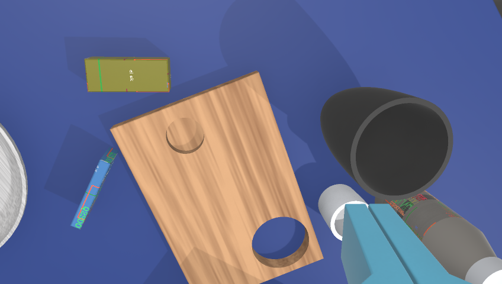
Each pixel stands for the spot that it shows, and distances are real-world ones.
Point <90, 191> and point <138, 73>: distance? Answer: 9.8 centimeters.
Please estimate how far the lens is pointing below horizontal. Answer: 71 deg.
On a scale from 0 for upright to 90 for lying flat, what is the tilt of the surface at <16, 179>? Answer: 62 deg.
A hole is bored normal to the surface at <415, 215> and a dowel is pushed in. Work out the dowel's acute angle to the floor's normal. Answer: 90 deg.
